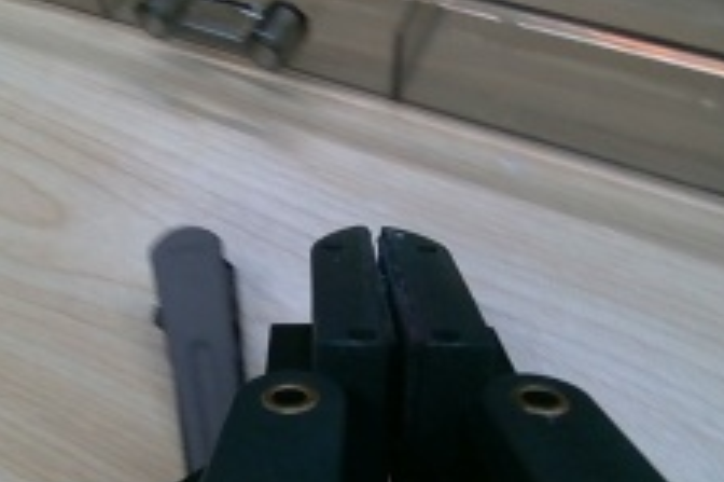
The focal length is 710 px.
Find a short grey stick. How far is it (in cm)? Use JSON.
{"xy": [198, 338], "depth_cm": 11.0}
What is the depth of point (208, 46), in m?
0.15
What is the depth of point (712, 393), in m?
0.11
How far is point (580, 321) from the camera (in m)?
0.12
